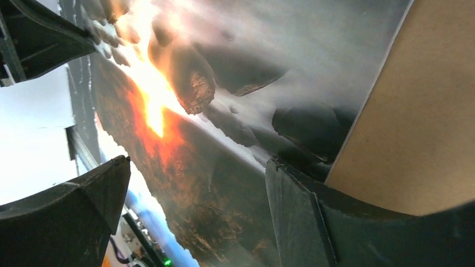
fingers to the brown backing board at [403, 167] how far about 9.5 cm
